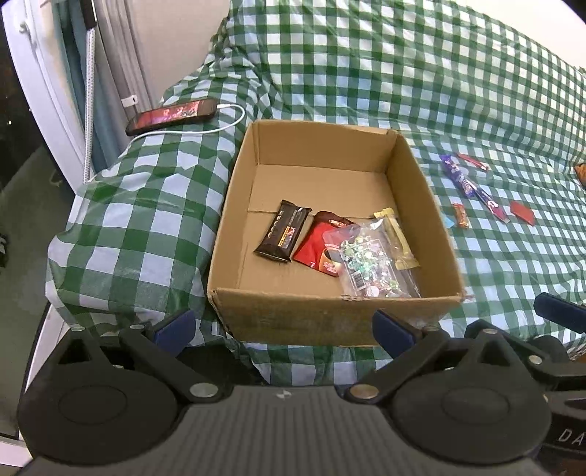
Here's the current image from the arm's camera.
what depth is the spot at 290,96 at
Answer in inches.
25.7 inches

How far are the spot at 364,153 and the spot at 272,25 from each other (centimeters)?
42.7 centimeters

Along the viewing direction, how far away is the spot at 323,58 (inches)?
22.6 inches

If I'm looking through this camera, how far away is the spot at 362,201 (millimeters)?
471 millimeters

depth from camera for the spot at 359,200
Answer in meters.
0.473 meters

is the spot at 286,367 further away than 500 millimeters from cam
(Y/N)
N

